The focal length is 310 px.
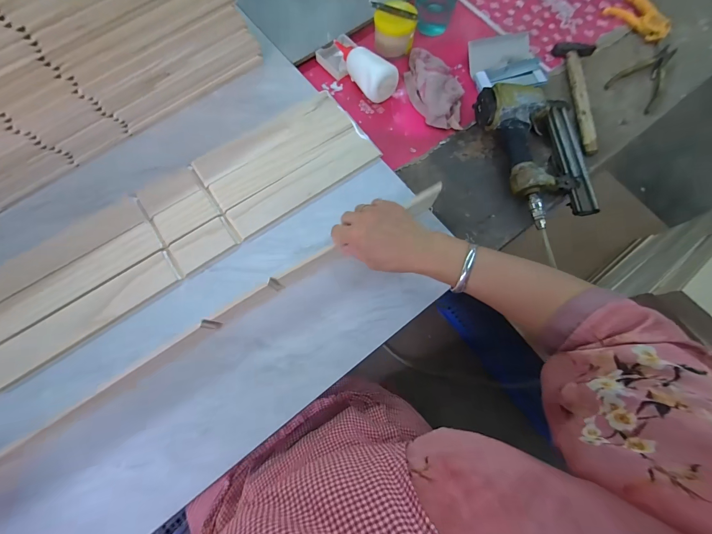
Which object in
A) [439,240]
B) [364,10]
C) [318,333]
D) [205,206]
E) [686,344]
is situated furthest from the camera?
[364,10]

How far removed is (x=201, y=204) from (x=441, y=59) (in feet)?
1.782

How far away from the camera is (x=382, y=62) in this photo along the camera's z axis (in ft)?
1.782

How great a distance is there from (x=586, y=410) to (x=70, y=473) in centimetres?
57.9

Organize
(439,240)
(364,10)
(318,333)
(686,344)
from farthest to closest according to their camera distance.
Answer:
(364,10), (318,333), (439,240), (686,344)

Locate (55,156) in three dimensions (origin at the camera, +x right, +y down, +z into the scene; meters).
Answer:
(-0.481, -0.177, 0.496)

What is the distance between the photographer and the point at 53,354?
440 millimetres

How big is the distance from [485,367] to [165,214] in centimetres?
100.6

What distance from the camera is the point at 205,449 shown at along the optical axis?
41.6cm

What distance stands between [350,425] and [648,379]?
33.3 cm

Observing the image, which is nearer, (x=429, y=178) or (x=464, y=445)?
(x=464, y=445)

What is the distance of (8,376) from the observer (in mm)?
428

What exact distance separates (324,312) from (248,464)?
0.245m

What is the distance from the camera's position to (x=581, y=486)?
187 millimetres

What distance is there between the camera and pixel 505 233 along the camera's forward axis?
0.501m

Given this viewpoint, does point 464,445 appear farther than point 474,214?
No

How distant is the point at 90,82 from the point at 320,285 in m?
0.457

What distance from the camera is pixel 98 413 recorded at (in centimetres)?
39.8

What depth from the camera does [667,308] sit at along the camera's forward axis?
17.04 inches

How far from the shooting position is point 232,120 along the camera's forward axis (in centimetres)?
54.9

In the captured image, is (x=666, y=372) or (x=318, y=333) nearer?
(x=666, y=372)

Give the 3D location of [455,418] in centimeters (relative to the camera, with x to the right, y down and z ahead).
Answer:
(30.6, 46.3, 94.9)

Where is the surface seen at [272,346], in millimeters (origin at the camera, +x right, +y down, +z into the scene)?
(-120, 113, 442)
